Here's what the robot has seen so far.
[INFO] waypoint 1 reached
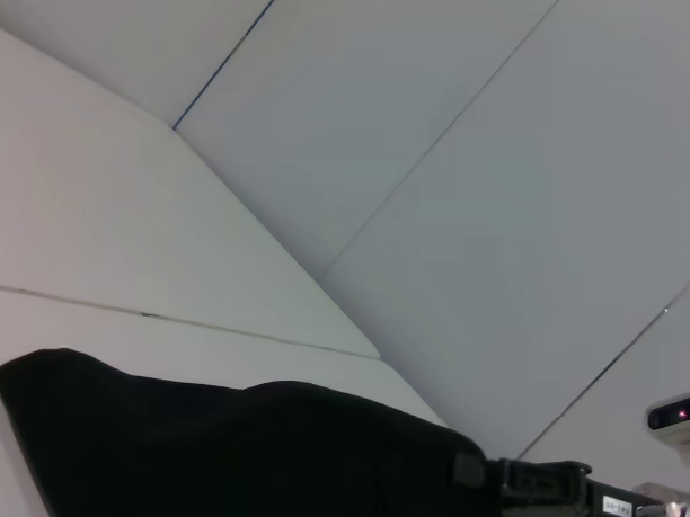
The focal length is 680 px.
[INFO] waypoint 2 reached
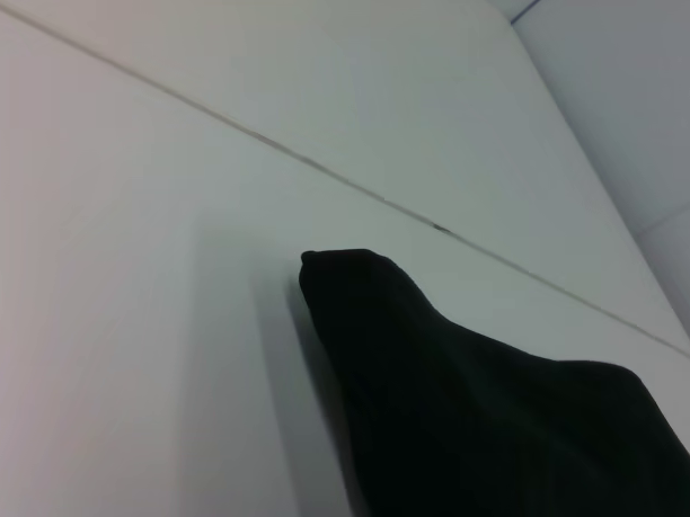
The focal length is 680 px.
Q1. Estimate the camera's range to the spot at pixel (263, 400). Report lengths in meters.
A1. about 0.23 m

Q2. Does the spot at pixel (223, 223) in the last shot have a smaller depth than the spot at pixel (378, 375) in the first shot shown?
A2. yes

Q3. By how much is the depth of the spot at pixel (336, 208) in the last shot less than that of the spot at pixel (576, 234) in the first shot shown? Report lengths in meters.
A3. 0.53 m

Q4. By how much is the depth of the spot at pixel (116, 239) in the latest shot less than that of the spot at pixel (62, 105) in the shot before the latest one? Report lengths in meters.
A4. 0.59 m

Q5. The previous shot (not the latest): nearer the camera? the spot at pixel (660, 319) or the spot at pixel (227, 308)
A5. the spot at pixel (227, 308)

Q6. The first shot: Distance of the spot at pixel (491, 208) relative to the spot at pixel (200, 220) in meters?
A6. about 0.38 m

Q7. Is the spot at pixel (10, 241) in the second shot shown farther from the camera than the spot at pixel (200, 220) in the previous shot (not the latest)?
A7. no

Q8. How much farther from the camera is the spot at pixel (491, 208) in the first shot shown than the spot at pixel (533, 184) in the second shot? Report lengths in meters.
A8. 0.28 m

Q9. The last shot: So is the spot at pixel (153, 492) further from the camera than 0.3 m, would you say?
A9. no

